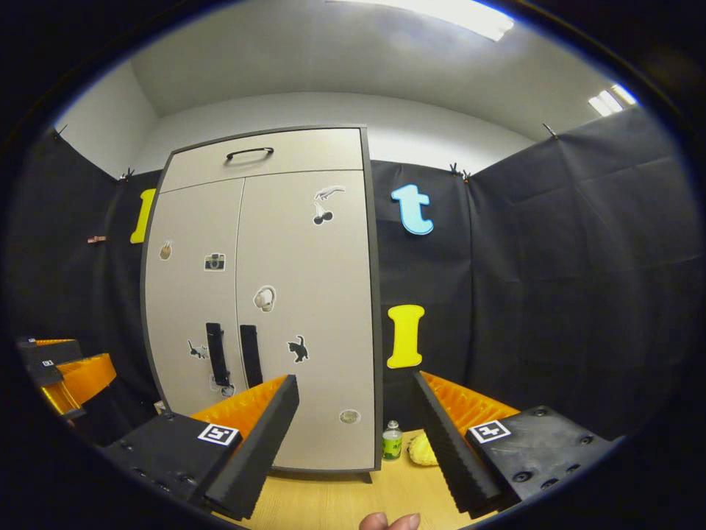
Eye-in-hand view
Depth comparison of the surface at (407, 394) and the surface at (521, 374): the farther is the surface at (407, 394).
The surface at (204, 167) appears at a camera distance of 484 millimeters.
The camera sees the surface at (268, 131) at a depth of 508 millimeters.
